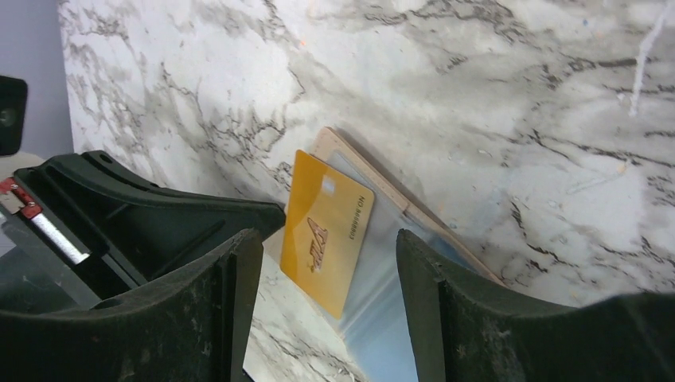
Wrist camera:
**What side-to-side motion aligns the claw with the yellow-orange credit card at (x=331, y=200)? (Unit: meters)**
0.001 right

**How far ahead of the fingertips is the yellow-orange credit card, measured along the gripper's pointing direction? (Unit: meters) Leave out the unit.**
0.033

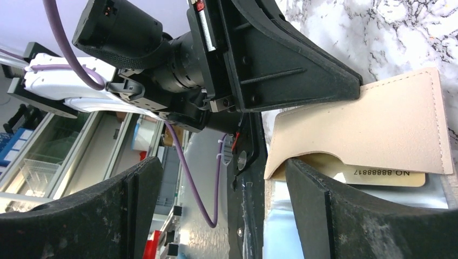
**What side-to-side motion aligns the claw with the tan leather card holder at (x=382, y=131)? (Unit: meters)**
0.091 right

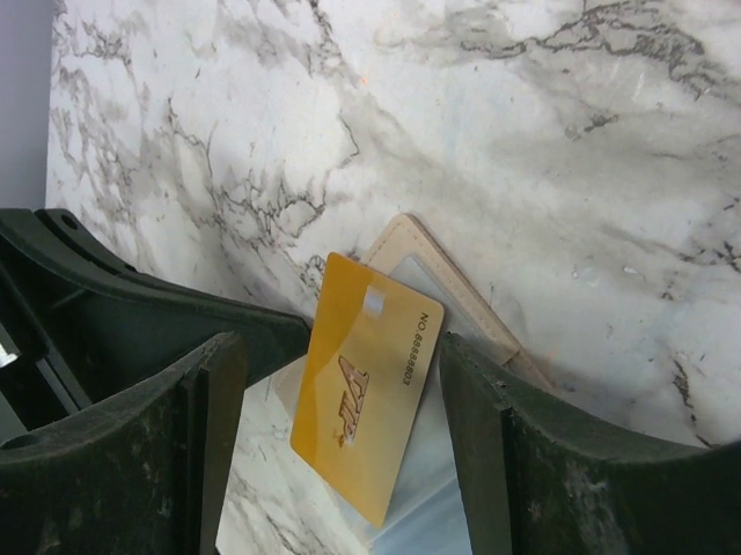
**What side-to-side motion aligns the claw with the yellow-orange credit card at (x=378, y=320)? (Unit: meters)**
0.012 right

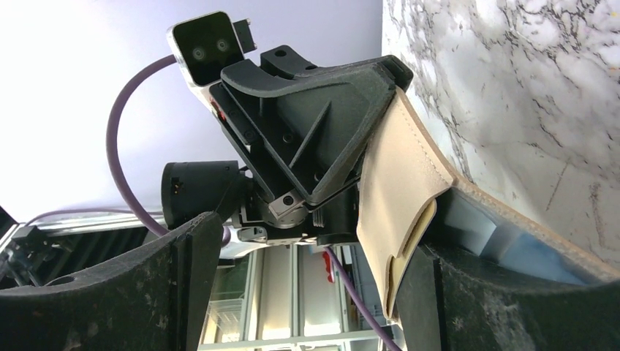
**What side-to-side motion aligns the claw with the card holder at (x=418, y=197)? (Unit: meters)**
0.042 right

